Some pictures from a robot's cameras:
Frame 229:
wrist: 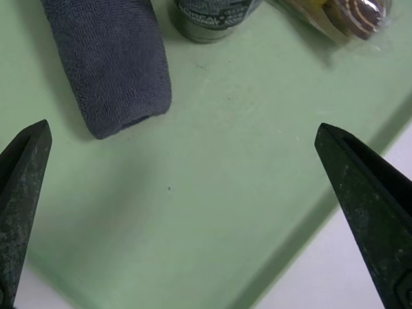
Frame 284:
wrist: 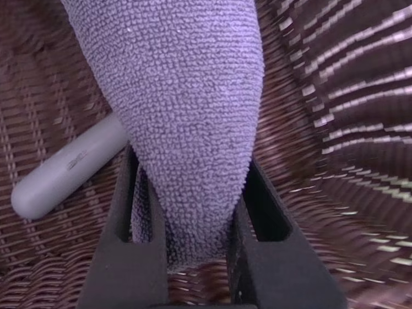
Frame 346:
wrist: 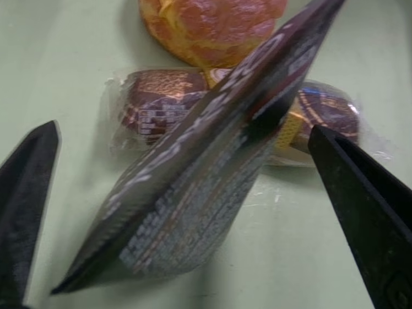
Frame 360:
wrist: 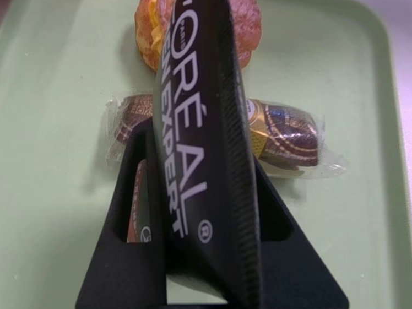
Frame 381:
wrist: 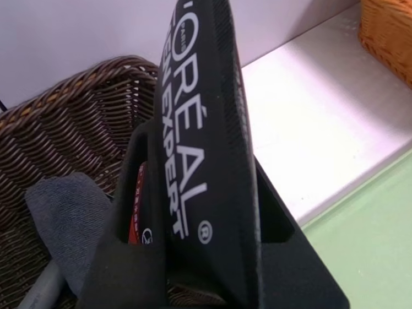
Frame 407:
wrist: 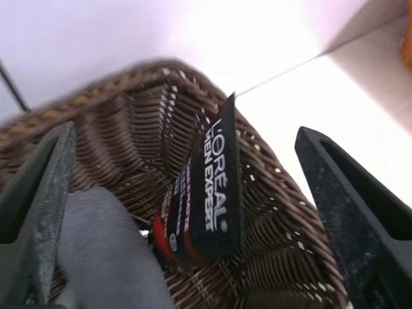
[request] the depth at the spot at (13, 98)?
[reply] In this image, the depth of the spot at (13, 98) is roughly 19.8 cm.
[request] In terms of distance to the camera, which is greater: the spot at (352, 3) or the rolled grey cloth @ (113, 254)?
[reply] Of the two, the spot at (352, 3) and the rolled grey cloth @ (113, 254), the farther is the spot at (352, 3).
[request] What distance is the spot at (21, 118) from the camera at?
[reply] From the viewpoint of this photo, the spot at (21, 118) is 20.7 cm away.
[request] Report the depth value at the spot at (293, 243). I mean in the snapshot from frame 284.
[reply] The spot at (293, 243) appears at a camera distance of 8.6 cm.
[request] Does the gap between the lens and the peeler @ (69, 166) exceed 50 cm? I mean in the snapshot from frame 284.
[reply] No.
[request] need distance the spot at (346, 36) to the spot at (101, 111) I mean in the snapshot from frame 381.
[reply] The direct distance between the spot at (346, 36) and the spot at (101, 111) works out to 29.7 cm.
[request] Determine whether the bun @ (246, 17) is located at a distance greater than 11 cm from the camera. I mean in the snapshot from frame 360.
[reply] Yes.
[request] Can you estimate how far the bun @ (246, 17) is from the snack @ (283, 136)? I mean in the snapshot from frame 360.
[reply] A string stretched from the snack @ (283, 136) to the bun @ (246, 17) would measure 7.0 cm.
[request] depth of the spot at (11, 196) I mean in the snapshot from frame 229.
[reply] The range from the camera to the spot at (11, 196) is 8.0 cm.
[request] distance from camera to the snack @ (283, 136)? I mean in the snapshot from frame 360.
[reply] The depth of the snack @ (283, 136) is 19.9 cm.
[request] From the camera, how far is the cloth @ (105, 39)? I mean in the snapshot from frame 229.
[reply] The cloth @ (105, 39) has a depth from the camera of 17.0 cm.
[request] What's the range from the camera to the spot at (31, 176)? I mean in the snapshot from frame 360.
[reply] The spot at (31, 176) has a depth from the camera of 19.5 cm.
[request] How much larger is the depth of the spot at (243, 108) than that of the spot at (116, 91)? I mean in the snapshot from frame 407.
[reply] From the camera, the spot at (243, 108) is more distant than the spot at (116, 91) by 13.9 cm.
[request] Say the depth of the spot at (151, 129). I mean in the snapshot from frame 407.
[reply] The spot at (151, 129) has a depth from the camera of 26.9 cm.
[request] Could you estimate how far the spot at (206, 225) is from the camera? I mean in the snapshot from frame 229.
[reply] The depth of the spot at (206, 225) is 22.8 cm.
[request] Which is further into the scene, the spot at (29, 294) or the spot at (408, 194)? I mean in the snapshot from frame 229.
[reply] Depth comparison of the spot at (29, 294) and the spot at (408, 194): the farther is the spot at (29, 294).
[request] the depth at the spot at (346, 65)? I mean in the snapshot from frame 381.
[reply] The distance from the camera to the spot at (346, 65) is 40.2 cm.
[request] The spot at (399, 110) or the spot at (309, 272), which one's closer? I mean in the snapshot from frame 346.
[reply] Depth-wise, of the spot at (309, 272) and the spot at (399, 110), the nearer is the spot at (309, 272).
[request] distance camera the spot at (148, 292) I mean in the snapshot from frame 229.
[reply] Looking through the camera, the spot at (148, 292) is about 22.0 cm away.
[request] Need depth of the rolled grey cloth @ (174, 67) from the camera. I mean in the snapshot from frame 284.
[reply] The rolled grey cloth @ (174, 67) is at a depth of 8.5 cm.
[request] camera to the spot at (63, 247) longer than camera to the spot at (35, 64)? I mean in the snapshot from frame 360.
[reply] No.
